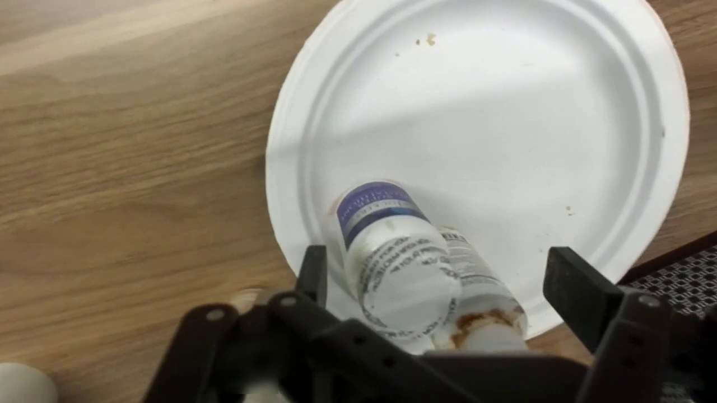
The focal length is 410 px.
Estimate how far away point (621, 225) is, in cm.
23.1
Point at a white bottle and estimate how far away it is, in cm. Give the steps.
Position in the image: (401, 276)
Edges: (346, 278), (444, 240)
Size in pixels = sqrt((444 - 346)^2 + (278 - 240)^2) = 105 px
True size: about 4.0 cm
Distance from the camera = focal length * true size / size in pixels = 410 * 4.0 / 105 = 15.6 cm
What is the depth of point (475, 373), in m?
0.090
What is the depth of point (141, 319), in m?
0.245
